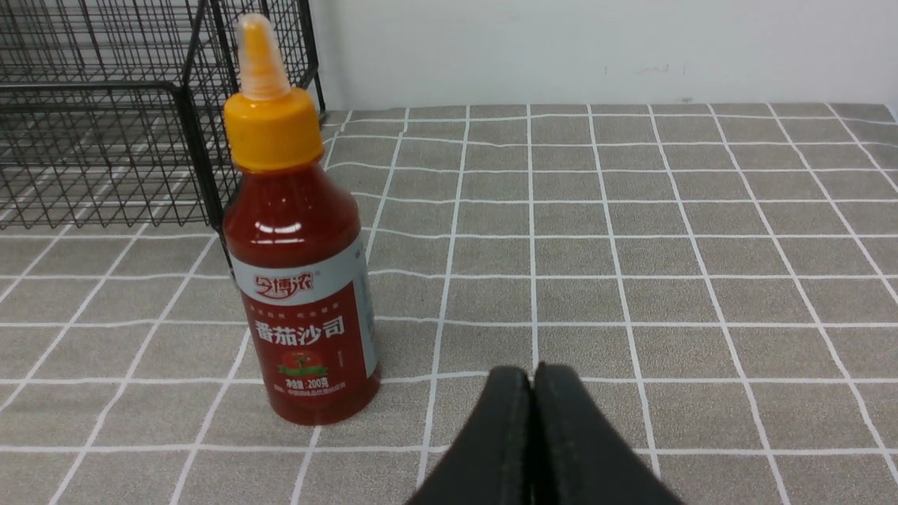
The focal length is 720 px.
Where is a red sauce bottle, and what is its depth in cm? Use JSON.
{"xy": [294, 244], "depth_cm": 27.3}
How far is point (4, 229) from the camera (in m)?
0.45
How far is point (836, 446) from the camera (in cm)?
31.6
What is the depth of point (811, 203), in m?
0.48
